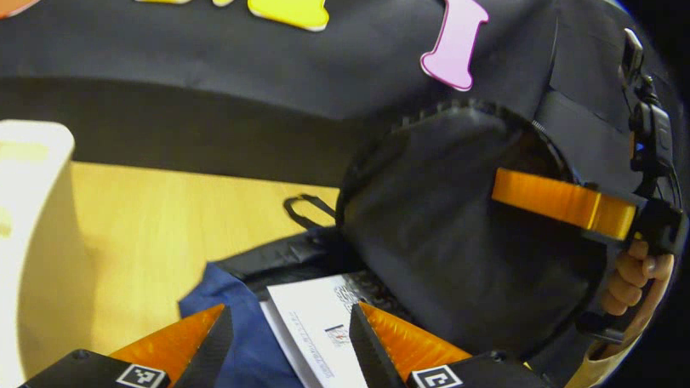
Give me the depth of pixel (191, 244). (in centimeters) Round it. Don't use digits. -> thirty-one centimetres
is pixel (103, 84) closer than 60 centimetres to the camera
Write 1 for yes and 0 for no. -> 1
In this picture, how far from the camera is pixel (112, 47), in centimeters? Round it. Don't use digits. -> twenty-five centimetres
